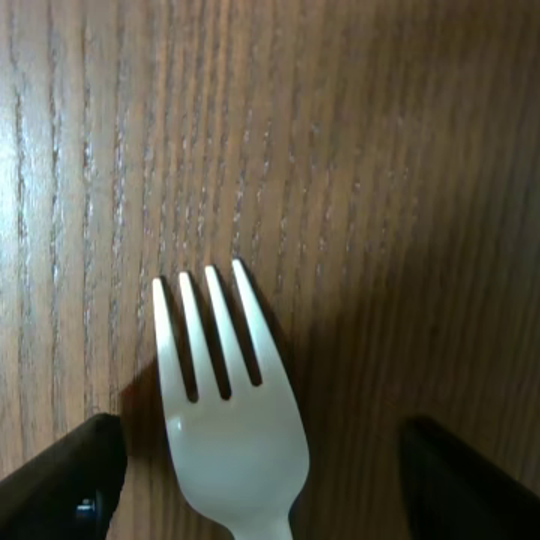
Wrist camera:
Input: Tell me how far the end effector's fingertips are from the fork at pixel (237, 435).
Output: 5 millimeters
